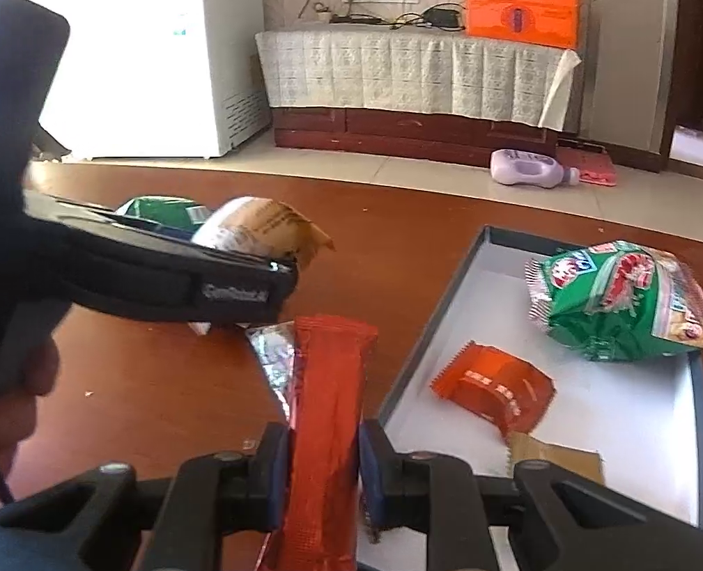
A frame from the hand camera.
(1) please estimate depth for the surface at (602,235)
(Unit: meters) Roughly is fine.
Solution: 0.49 meters
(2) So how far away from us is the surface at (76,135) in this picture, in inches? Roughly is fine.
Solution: 83 inches
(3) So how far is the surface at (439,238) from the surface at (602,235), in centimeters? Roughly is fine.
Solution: 17 centimeters
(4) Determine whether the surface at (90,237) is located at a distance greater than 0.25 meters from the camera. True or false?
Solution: False
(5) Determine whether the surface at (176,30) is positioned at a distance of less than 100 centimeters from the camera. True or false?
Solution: False
